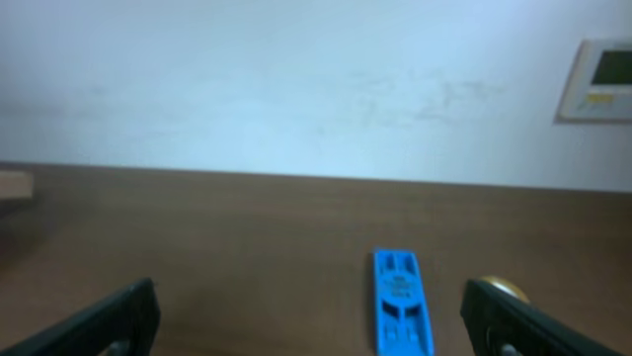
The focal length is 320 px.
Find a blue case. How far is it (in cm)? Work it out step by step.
Location: (402, 317)
Endpoints: (376, 303), (425, 301)
Size in pixels = sqrt((425 - 376)^2 + (303 - 301)^2) = 49 px
True size: about 5.3 cm
Distance = focal length * true size / size in pixels = 320 * 5.3 / 49 = 34.6 cm
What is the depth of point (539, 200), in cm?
56.9
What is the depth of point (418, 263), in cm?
43.2
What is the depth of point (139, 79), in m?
0.625
